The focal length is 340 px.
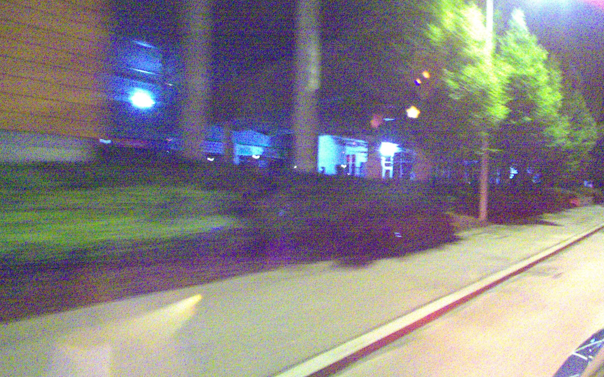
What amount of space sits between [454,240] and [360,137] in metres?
4.25

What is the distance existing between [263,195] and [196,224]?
3079 mm

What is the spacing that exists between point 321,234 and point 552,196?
1822 cm

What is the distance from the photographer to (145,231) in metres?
4.69

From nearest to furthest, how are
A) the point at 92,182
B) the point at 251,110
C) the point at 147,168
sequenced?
the point at 92,182
the point at 147,168
the point at 251,110

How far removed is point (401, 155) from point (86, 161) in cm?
773

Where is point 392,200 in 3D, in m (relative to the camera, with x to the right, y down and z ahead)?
(2.42, 0.32, 9.13)

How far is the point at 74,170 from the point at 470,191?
13.3 meters

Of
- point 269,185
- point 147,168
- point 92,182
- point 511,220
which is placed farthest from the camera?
point 511,220

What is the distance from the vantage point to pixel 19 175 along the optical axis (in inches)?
209

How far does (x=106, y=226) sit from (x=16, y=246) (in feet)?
3.18

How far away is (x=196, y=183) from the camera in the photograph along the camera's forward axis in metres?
7.08

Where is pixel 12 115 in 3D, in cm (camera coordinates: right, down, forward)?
(-500, -121, 600)

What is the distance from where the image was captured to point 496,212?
1312 centimetres

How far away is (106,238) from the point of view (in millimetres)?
4398

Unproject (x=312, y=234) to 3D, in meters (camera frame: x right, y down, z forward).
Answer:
(0.22, 0.88, 6.93)

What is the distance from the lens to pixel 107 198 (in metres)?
5.67

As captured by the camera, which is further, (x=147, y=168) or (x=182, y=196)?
(x=147, y=168)

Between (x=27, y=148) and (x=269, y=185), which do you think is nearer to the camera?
(x=27, y=148)

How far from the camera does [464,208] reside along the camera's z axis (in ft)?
40.4

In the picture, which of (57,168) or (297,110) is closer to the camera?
(57,168)

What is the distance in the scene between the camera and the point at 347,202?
333 inches

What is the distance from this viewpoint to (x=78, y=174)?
19.3ft
